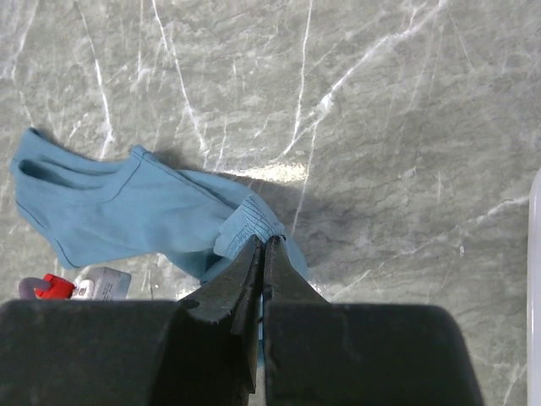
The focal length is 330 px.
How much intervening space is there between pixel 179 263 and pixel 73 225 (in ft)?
0.496

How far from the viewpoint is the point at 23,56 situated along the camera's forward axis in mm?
438

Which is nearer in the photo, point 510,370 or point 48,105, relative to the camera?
point 510,370

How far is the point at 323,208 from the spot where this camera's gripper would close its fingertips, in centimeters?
19.1

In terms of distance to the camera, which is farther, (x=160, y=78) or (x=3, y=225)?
(x=3, y=225)

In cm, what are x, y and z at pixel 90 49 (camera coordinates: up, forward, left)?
(18.8, 40.6, 23.1)

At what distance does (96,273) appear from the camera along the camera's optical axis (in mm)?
257

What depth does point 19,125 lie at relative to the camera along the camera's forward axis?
44.6 cm

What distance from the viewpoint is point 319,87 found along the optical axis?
0.329 m

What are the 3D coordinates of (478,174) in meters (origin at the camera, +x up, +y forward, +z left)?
(0.024, 0.292, -0.179)

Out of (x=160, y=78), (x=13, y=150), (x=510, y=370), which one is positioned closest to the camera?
(x=510, y=370)

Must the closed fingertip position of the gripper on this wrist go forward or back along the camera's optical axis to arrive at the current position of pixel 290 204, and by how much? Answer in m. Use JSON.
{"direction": "forward", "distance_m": 0.193}

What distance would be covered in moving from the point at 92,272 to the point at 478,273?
0.328 meters

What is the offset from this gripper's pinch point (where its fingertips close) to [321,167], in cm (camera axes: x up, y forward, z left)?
(5.2, 18.2, -5.0)

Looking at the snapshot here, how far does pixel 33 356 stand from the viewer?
31 millimetres

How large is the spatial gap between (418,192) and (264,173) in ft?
0.500

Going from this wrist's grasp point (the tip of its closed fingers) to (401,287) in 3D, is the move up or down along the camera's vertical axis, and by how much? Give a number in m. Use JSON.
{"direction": "down", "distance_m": 0.063}

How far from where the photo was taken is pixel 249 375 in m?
0.071

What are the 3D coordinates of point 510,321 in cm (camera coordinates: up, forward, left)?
(-10.6, 29.0, -20.5)

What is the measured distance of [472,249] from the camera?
29.6cm

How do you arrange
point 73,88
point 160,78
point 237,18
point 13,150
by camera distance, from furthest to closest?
point 13,150
point 73,88
point 160,78
point 237,18

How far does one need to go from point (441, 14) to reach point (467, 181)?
0.495 ft

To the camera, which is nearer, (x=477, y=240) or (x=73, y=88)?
(x=477, y=240)

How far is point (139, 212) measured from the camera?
0.375 metres

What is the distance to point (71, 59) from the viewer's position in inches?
16.34

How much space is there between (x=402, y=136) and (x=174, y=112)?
9.70 inches

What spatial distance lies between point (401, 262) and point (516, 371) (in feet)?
0.436
